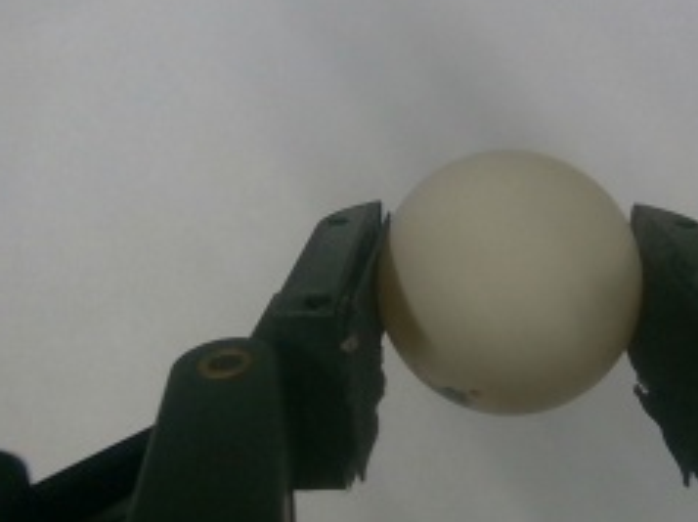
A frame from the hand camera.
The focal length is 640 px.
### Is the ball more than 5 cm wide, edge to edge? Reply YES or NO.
NO

